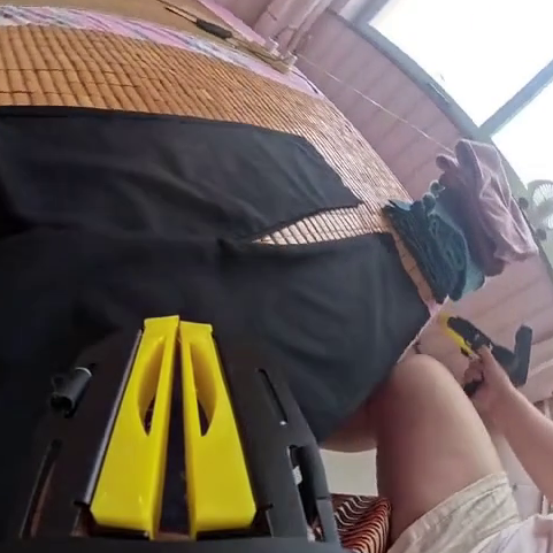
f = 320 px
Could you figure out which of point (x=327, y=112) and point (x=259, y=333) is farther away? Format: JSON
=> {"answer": "point (x=327, y=112)"}
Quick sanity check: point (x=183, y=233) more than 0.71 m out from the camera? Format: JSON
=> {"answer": false}
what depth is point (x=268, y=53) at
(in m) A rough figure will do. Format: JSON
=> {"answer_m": 1.20}
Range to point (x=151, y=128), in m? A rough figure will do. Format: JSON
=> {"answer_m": 0.44}
